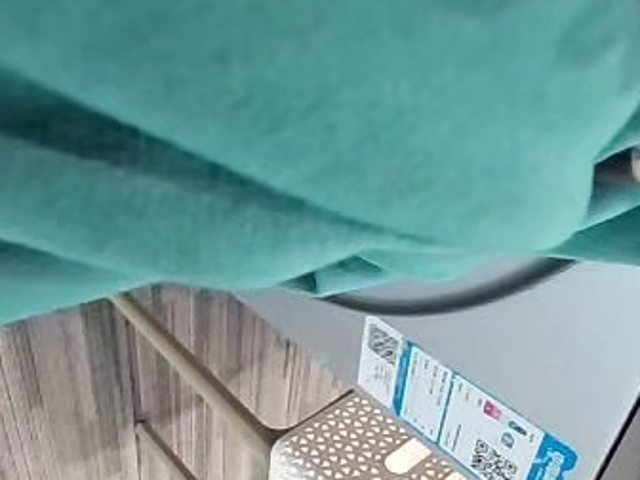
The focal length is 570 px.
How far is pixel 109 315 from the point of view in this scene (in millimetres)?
871

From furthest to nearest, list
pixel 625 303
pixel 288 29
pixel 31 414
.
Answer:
pixel 31 414 → pixel 625 303 → pixel 288 29

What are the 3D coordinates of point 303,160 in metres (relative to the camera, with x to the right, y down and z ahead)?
(-0.002, -0.009, 0.064)

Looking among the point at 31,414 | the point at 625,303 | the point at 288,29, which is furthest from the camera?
the point at 31,414

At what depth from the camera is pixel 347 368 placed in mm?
387

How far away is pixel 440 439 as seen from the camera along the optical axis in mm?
338

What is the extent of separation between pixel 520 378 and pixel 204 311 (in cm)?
79.9

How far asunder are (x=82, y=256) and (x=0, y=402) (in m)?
0.88

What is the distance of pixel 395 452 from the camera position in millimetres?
537

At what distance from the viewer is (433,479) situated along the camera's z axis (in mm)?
520

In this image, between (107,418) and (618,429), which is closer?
(618,429)

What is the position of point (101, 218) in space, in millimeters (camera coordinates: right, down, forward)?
(-23, -2, 61)

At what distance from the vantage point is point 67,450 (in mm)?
918

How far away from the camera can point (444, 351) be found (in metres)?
0.31

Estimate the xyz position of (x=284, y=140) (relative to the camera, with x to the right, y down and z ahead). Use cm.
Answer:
(-0.4, -1.1, 6.2)

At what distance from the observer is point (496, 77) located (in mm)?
63

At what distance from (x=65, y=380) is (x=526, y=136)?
3.026ft

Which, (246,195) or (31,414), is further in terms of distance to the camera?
(31,414)

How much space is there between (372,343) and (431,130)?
30.4 centimetres

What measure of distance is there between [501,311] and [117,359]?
2.561ft

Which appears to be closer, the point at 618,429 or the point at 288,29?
the point at 288,29

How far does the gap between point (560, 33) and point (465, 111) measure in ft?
0.04

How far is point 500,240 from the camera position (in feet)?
0.25
